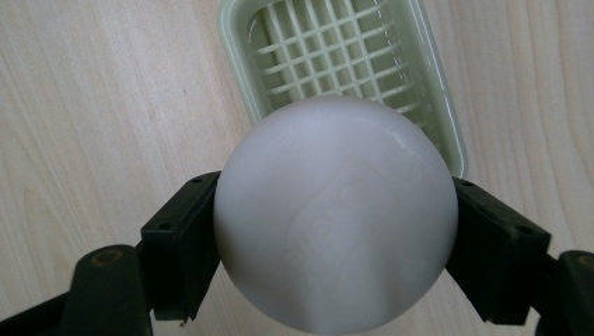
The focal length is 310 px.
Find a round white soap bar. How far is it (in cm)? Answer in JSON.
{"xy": [336, 203], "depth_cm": 6.6}
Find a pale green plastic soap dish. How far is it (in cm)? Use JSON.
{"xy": [313, 48], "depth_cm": 14.6}
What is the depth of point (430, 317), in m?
0.180
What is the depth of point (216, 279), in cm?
17.8
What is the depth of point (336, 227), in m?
0.067
